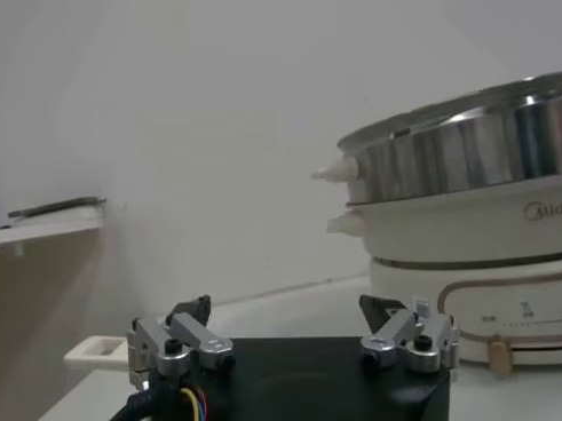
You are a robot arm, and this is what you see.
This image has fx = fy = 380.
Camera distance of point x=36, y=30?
Approx. 0.730 m.
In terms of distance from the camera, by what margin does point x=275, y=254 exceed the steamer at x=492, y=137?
Approx. 0.447 m.
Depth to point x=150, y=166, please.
Approx. 0.733 m.
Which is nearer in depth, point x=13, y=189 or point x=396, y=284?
Point x=396, y=284.
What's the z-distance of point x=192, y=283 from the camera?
Approx. 0.739 m.
